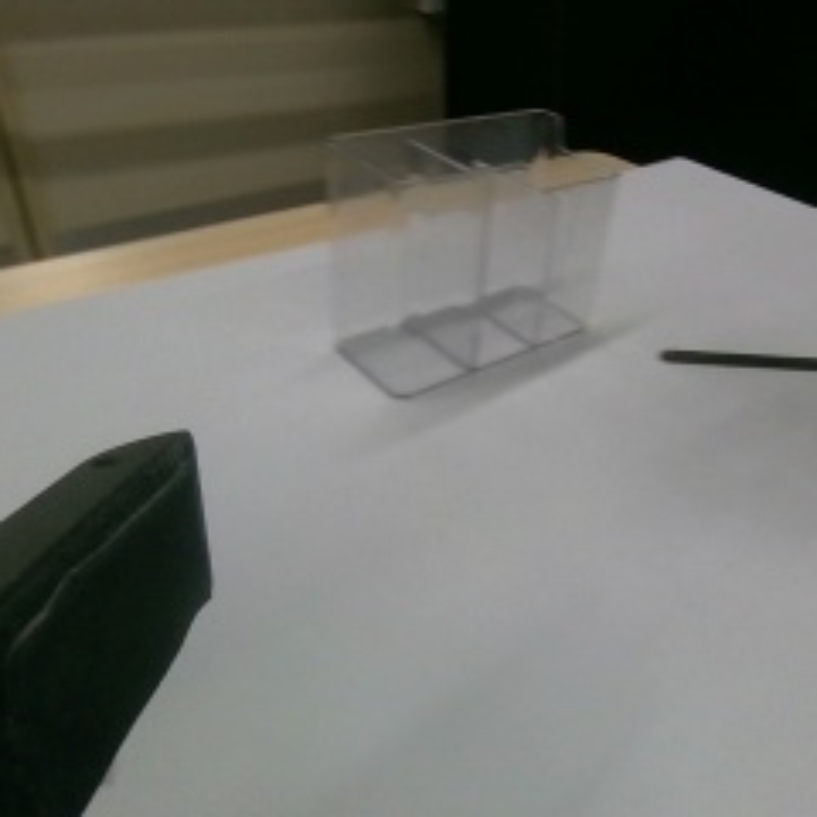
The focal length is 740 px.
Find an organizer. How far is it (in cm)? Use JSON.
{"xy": [468, 250], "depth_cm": 30.6}
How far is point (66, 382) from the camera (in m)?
0.315
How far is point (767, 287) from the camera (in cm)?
45.9
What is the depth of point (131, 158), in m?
1.379
